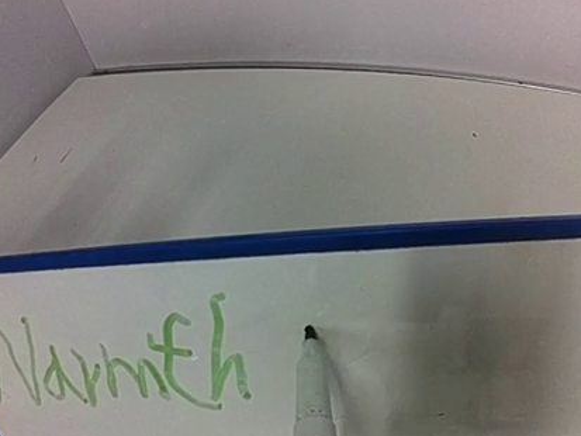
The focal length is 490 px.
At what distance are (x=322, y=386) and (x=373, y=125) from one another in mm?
398

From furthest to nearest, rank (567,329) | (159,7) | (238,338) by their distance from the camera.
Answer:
(159,7), (238,338), (567,329)

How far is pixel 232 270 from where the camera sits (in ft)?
0.444

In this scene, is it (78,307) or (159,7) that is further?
(159,7)

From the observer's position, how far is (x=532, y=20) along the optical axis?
45.8cm

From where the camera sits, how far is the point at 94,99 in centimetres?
69.4

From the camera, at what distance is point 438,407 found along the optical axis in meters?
0.133

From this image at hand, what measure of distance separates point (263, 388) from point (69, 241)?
0.402 metres

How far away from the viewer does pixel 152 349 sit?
15.0cm

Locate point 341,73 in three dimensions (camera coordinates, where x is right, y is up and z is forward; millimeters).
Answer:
(59, 175, 568)

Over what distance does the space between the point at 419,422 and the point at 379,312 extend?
41 mm

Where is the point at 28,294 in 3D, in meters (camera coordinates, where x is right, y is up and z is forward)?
(-0.095, -0.026, 0.157)

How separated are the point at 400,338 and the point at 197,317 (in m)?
0.060

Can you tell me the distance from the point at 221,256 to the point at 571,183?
1.180 feet

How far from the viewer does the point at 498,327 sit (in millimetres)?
123

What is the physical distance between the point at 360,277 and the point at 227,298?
3.9 centimetres

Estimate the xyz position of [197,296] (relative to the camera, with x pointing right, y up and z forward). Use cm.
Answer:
(-2.8, -2.3, 14.0)

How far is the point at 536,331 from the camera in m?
0.121

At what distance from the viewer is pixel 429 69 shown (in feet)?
1.864

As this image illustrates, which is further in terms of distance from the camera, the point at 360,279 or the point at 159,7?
the point at 159,7

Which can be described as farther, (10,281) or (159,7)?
(159,7)

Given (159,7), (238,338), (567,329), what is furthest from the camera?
(159,7)

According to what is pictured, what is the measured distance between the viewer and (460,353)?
12.7 centimetres
